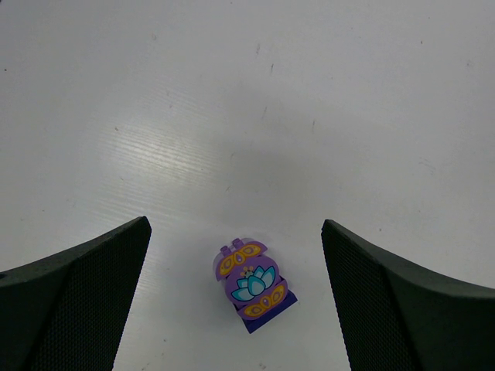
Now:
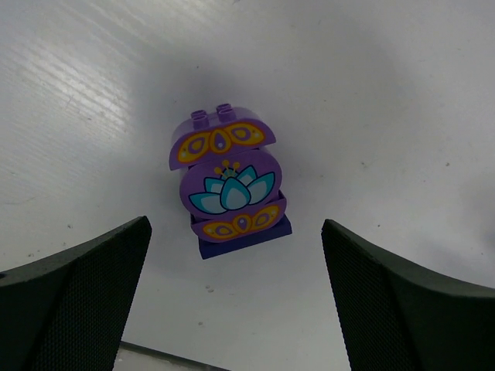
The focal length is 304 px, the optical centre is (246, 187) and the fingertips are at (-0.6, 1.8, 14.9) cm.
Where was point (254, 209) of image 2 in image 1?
[269, 291]
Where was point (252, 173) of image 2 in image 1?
[261, 270]
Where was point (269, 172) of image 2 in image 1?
[270, 266]
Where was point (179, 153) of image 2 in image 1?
[219, 270]
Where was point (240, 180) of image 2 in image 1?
[256, 275]
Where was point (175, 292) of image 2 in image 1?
out of view
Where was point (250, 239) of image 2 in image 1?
[273, 312]
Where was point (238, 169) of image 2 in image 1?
[253, 270]
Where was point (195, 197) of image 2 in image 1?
[234, 293]
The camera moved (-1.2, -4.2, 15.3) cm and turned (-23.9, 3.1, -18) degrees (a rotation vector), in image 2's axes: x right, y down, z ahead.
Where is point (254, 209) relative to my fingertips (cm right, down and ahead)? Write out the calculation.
In image 1: (269, 291)
Lens distortion: small
With the camera's turn undone = (269, 291) rotated by (23.9, -3.1, 18) degrees = (240, 162)
Disparity in y = 162 - 209 = -47 px
Pixels from centre = 162 - 187 = -25 px
Depth = (focal length × move down - pixels from centre × move ahead) / disparity = (304 × (-4.2) - (-25) × 15.3) / (-47) = (-1276.8 - (-382.5)) / (-47) = -894.3 / (-47) = 19.0 cm
Right of the camera = (x - centre x) × depth / focal length = (254 - 246) × 19.0 / 304 = 0.5 cm
Down from the camera = (y - centre y) × depth / focal length = (209 - 187) × 19.0 / 304 = 1.4 cm
Offset = (right, down, depth) - fingertips = (0.5, 1.4, 19.0) - (-0.6, 1.8, 14.9) = (1.1, -0.4, 4.1) cm
Would closing now pinch that exact spot? no
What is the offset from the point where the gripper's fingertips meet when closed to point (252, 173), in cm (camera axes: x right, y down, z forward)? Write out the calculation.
In image 1: (261, 270)
Lens distortion: small
With the camera's turn undone = (261, 270) rotated by (23.9, -3.1, 18) degrees = (238, 141)
Disparity in y = 141 - 173 = -32 px
Pixels from centre = 141 - 187 = -46 px
Depth = (focal length × move down - pixels from centre × move ahead) / disparity = (304 × (-4.2) - (-46) × 15.3) / (-32) = (-1276.8 - (-703.8)) / (-32) = -573 / (-32) = 17.9 cm
Right of the camera = (x - centre x) × depth / focal length = (252 - 246) × 17.9 / 304 = 0.4 cm
Down from the camera = (y - centre y) × depth / focal length = (173 - 187) × 17.9 / 304 = -0.8 cm
Offset = (right, down, depth) - fingertips = (0.4, -0.8, 17.9) - (-0.6, 1.8, 14.9) = (1.0, -2.6, 3.0) cm
Would closing now pinch that exact spot? no
